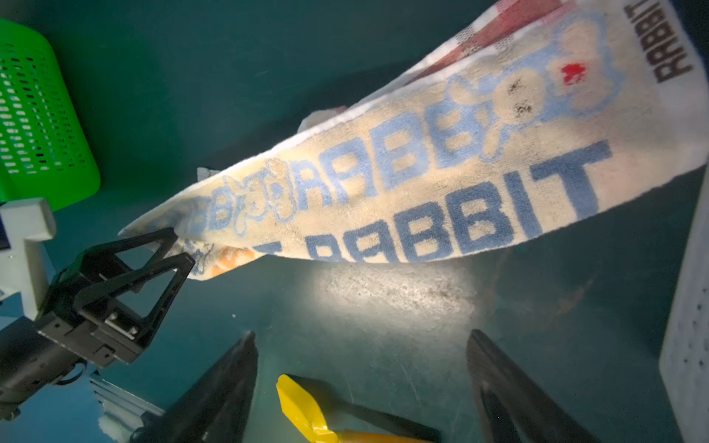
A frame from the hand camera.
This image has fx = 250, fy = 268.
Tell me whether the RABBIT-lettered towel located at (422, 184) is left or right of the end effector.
The RABBIT-lettered towel located at (422, 184) is positioned to the gripper's right.
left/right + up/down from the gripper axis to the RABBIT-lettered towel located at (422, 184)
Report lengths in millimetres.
The sideways and vertical offset from the gripper's axis to the RABBIT-lettered towel located at (422, 184) is 49 millimetres right and 22 millimetres up.
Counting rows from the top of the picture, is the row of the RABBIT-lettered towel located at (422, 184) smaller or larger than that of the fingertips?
The row number is smaller for the RABBIT-lettered towel located at (422, 184).
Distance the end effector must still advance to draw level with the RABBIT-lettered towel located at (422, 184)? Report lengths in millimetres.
Along the tool axis, the RABBIT-lettered towel located at (422, 184) sits beyond the tool tip by 102 millimetres.
